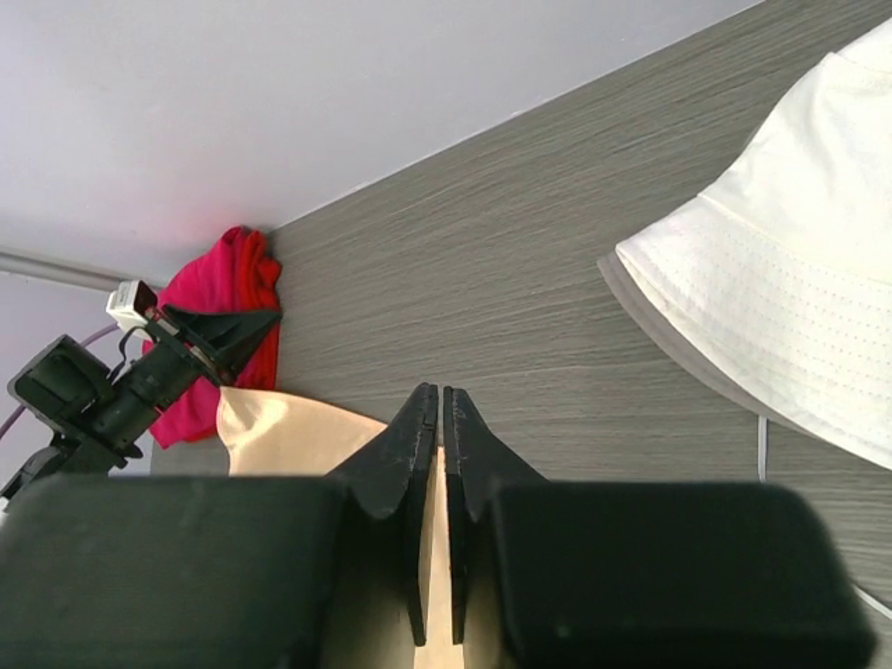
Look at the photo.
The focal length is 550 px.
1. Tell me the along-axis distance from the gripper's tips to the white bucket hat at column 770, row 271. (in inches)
3.6
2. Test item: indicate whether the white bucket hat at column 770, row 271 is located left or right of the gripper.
right
